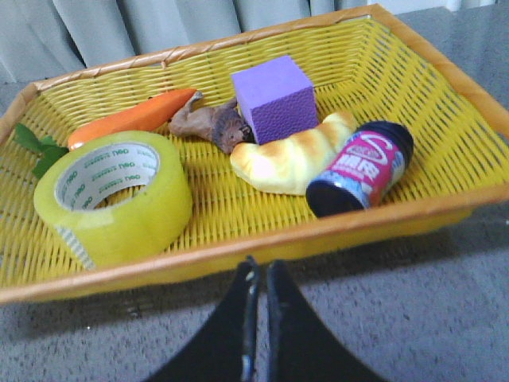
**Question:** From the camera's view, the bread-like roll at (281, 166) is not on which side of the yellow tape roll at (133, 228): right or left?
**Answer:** Left.

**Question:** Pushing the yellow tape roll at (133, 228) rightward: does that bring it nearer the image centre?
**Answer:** Yes.

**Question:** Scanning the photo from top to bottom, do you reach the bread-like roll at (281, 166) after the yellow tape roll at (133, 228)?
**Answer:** No.

